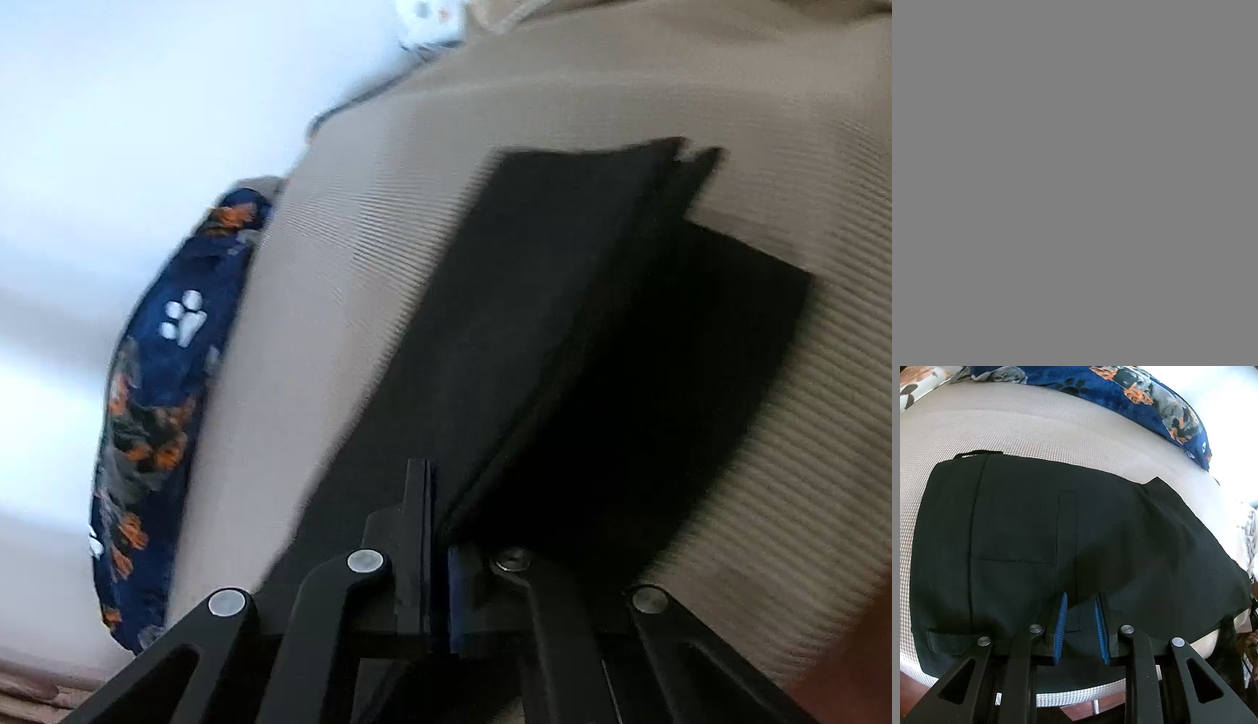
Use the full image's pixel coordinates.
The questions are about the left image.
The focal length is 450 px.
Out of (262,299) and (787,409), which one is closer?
(787,409)

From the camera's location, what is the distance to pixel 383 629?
6.6cm

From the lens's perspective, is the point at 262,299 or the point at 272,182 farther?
the point at 272,182

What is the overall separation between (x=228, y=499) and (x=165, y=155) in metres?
0.482

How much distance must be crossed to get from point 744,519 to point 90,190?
0.746 m

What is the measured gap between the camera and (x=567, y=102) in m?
0.173

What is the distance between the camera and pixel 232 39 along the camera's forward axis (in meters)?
0.456

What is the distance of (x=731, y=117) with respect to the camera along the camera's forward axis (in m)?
0.114

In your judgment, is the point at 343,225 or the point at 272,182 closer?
the point at 343,225

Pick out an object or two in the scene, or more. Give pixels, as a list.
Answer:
- pant leg [580,300]

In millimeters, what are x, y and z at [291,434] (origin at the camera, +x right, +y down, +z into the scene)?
(-109, 51, 300)

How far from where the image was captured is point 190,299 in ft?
1.686

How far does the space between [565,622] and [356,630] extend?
3.5 centimetres

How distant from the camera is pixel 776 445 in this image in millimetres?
90

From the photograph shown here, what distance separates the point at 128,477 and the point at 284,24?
2.280ft

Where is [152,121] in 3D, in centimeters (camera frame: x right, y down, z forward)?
(-41.2, -33.9, 45.8)

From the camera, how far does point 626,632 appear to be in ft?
0.204

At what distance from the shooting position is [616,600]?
0.231ft
